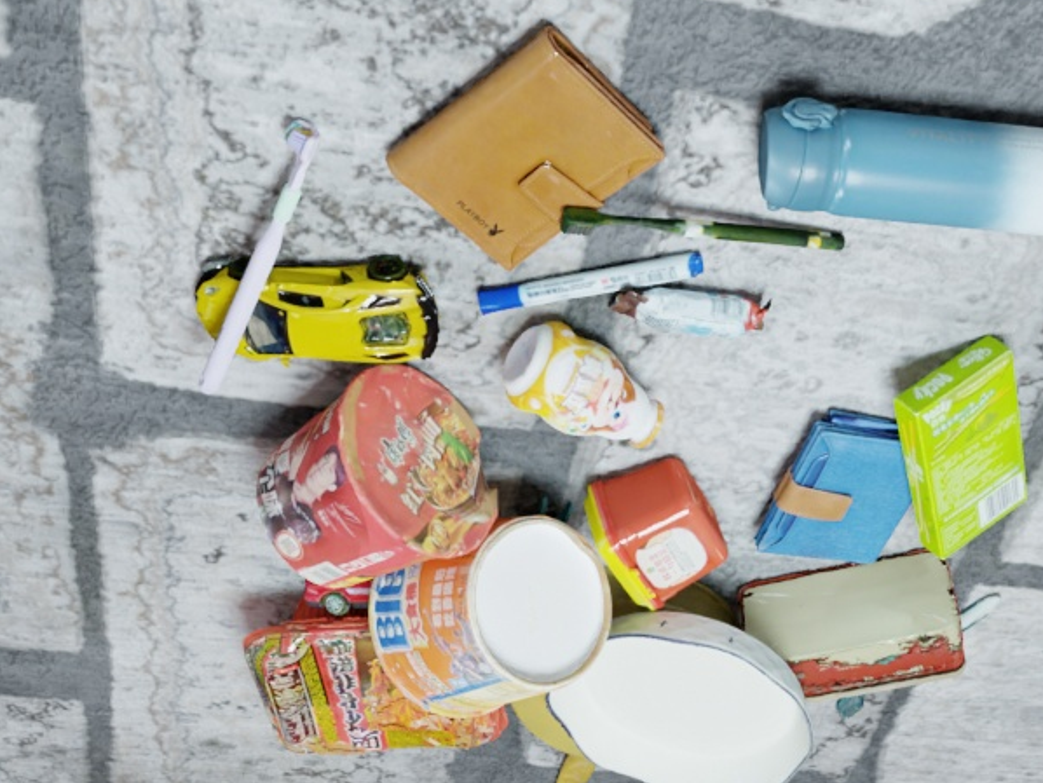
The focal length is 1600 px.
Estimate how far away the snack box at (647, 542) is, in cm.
115.9
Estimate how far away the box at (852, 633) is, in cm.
124.2
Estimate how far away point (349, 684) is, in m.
1.217
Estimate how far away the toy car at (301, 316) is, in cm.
101.3
